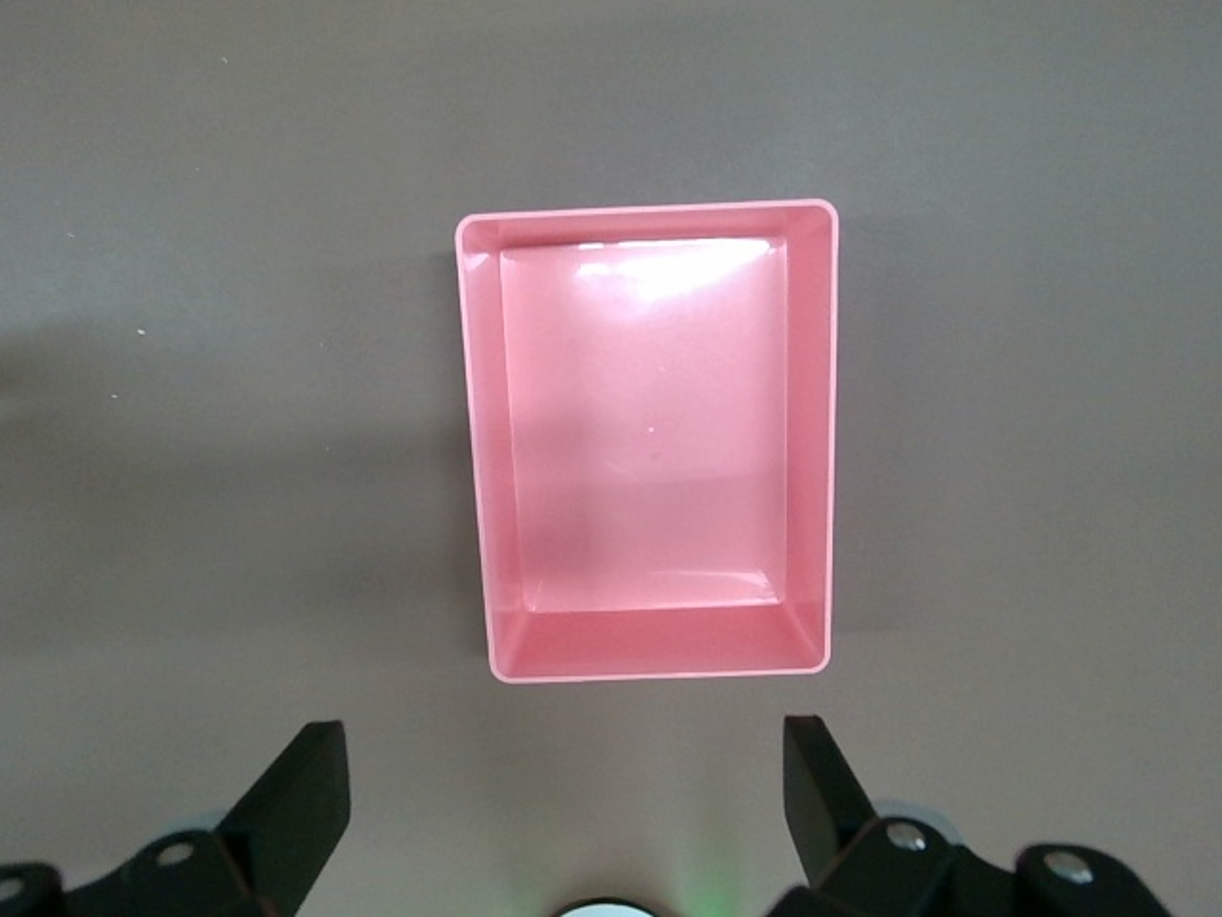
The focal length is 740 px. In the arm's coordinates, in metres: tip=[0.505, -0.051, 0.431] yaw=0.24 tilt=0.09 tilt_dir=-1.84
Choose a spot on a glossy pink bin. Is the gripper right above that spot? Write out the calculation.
Glossy pink bin: pixel (652, 344)
Going straight down, the gripper lands at: (618, 432)
Offset right in the picture ≈ 0.026 m
Offset up in the picture ≈ 0.069 m
Picture right, in the arm's axes = (cos(yaw), sin(yaw)) = (cos(0.24), sin(0.24)) = (0.971, 0.238)
Picture up, in the arm's axes = (-sin(yaw), cos(yaw)) = (-0.238, 0.971)
Move = offset right × picture right + offset up × picture up = 0.026 × (0.971, 0.238) + 0.069 × (-0.238, 0.971) = (0.009, 0.073) m
Target = tip + move = (0.505, -0.051) + (0.009, 0.073) = (0.514, 0.022) m
Length of the move = √(0.009² + 0.073²) = 0.074 m
Lined up (within 0.02 m)? 0.074 ≥ 0.02, so no
